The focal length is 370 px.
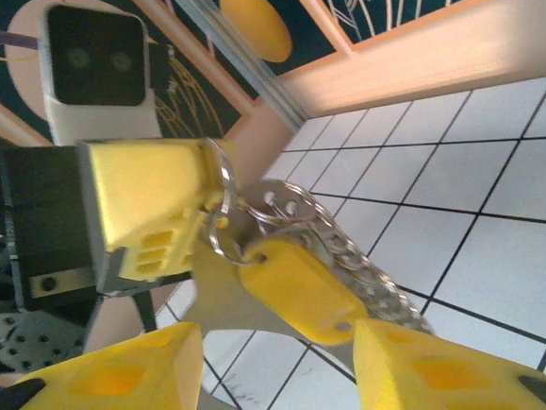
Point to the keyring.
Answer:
[230, 194]

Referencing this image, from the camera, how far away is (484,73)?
1.634 ft

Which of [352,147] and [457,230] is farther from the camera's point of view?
[352,147]

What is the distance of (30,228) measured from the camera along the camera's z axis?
14.6cm

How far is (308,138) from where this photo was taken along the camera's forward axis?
77.4cm

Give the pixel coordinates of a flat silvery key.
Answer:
(274,198)

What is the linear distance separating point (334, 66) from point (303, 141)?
16.6 centimetres

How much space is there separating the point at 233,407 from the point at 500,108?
0.47m

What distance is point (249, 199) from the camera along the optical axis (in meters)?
0.13

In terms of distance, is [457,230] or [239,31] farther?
[239,31]

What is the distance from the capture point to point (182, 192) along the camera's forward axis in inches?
4.12

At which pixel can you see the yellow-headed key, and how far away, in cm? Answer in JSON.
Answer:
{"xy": [298, 291], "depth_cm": 12.4}

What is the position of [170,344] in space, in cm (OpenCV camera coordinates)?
(-2.1, 2.9, 7.7)

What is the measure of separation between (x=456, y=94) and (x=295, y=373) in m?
0.42

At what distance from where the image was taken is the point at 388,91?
2.108 ft

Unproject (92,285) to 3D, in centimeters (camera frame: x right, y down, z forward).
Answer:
(-7.8, 3.5, 15.9)

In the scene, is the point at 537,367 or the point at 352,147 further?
the point at 352,147

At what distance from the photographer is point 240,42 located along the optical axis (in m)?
0.79

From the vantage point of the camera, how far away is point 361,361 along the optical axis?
86 millimetres

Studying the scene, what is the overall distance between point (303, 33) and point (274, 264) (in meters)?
0.63
